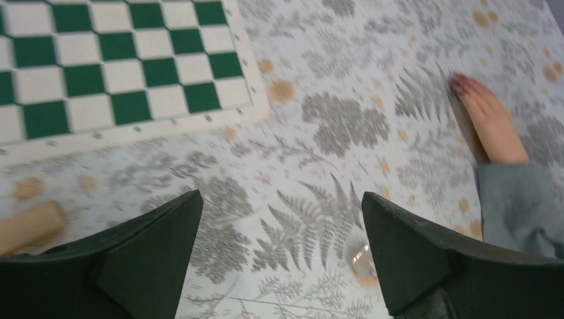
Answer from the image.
1. Should the gripper move to the right or to the left in order to line up with the grey sleeve at (521,214)?
right
2. Answer up or down. In the frame, which way is the floral cloth at (367,131) from the grey sleeve at (521,214)?
up
3. Can you tell me which way the gripper should slide sideways to avoid the floral cloth at (367,131)?
left
